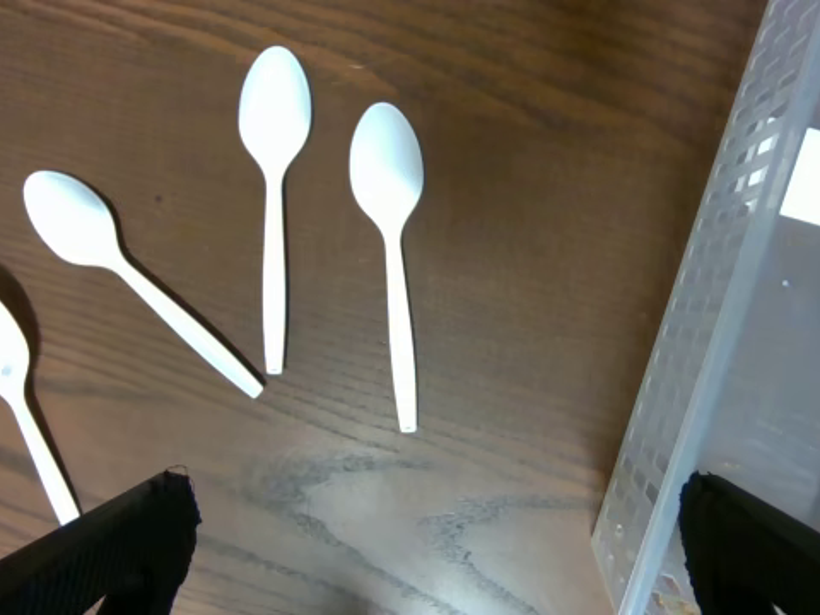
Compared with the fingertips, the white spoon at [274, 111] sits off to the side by 80 mm left.
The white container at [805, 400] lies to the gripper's right.
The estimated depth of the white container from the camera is 280 mm.
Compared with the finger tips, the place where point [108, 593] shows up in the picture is lower.
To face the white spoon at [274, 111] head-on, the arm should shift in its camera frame up.
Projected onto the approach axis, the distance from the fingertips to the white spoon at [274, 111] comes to 226 mm.
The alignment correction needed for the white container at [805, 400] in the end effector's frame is 190 mm right and 93 mm down.
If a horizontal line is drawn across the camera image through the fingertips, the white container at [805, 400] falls above it.
